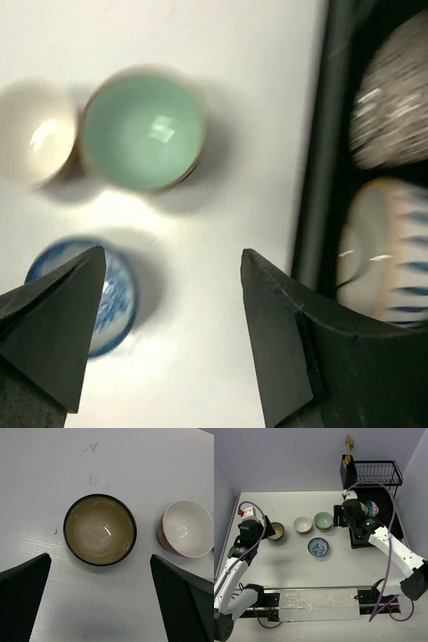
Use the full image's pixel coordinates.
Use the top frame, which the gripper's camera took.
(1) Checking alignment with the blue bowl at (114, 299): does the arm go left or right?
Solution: left
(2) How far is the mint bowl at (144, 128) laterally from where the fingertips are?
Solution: 3.8 cm to the left
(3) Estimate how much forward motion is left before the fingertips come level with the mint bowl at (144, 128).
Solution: 22.1 cm
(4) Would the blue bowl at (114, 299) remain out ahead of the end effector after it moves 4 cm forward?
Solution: yes
